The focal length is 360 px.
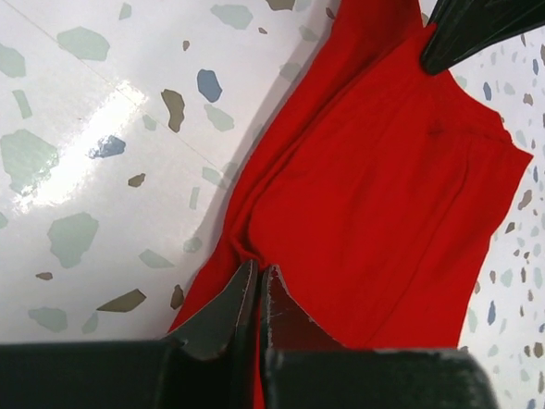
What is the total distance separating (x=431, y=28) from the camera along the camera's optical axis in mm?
169

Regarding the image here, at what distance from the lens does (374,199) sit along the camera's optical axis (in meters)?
0.211

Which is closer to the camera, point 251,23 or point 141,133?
point 141,133

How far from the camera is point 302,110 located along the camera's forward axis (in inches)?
7.31

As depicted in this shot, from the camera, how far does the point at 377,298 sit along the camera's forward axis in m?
0.208

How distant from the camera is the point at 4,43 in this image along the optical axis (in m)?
0.135

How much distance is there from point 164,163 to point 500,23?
0.537 ft

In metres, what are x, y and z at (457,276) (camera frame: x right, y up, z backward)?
(0.130, -0.050, -0.249)

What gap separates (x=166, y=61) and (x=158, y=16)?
0.068 feet

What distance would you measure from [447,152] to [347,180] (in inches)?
3.67

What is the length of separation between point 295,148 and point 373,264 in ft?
0.270

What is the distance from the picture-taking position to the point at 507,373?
0.296 meters

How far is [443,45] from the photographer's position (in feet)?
0.545

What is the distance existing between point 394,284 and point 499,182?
0.450 ft

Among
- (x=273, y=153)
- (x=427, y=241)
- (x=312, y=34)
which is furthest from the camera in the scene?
(x=427, y=241)

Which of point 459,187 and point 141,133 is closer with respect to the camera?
point 141,133

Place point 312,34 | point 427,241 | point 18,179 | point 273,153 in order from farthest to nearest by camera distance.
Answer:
1. point 427,241
2. point 312,34
3. point 273,153
4. point 18,179

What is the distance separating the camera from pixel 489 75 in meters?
0.307

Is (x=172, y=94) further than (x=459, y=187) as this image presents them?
No

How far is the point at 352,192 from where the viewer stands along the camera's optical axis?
0.204 meters

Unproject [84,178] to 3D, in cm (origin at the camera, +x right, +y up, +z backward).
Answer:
(-7.5, 1.1, -14.6)

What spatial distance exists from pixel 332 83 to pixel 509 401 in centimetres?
30.4

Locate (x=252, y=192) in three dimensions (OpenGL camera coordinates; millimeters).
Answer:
(-10, 6, -173)
